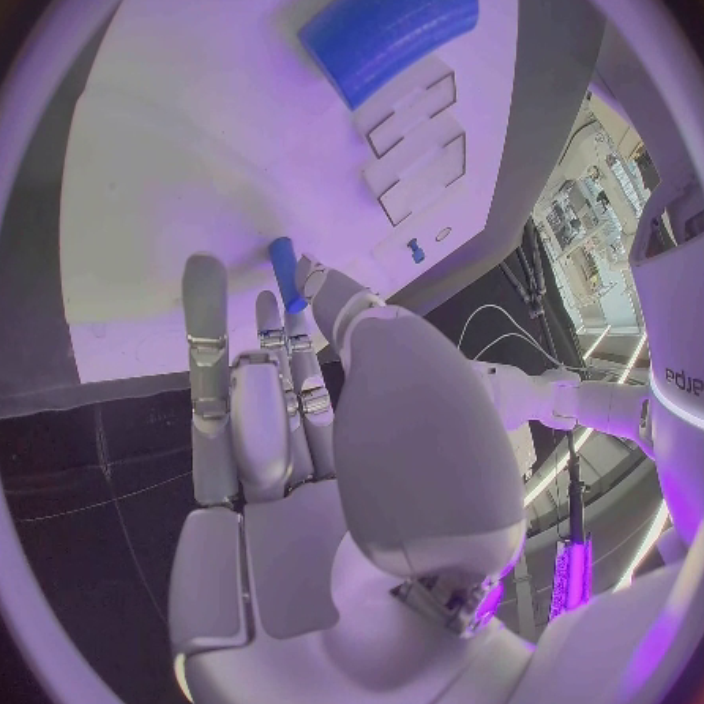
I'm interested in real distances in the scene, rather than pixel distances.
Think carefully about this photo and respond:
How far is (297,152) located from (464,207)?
0.203m

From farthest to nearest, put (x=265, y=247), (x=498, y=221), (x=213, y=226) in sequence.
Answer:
(x=498, y=221) > (x=265, y=247) > (x=213, y=226)

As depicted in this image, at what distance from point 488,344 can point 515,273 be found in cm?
23.8

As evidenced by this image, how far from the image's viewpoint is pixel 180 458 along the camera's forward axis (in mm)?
557

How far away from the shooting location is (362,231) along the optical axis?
0.176m

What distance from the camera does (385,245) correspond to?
0.210 meters

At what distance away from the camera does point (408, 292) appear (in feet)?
1.323

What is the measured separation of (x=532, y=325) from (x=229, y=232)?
0.894m

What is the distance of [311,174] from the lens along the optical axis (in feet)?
0.353

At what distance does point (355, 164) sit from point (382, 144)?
2.5 cm

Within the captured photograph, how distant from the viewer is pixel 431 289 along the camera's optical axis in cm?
47.3

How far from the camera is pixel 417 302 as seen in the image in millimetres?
511

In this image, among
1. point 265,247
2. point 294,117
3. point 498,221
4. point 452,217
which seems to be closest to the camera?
point 294,117

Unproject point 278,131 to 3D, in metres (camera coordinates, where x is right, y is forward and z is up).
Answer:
(-0.035, 0.077, 0.084)

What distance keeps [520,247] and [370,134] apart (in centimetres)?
82.9

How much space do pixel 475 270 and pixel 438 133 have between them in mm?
518

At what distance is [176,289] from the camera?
0.119 m

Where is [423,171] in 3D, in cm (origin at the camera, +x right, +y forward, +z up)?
(4.8, 11.8, 9.7)

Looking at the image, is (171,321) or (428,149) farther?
(171,321)

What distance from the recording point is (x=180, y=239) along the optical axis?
93 mm

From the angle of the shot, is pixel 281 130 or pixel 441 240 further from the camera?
pixel 441 240

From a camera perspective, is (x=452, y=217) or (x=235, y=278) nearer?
(x=235, y=278)

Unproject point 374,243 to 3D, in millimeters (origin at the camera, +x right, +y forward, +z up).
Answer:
(22, 200, 86)
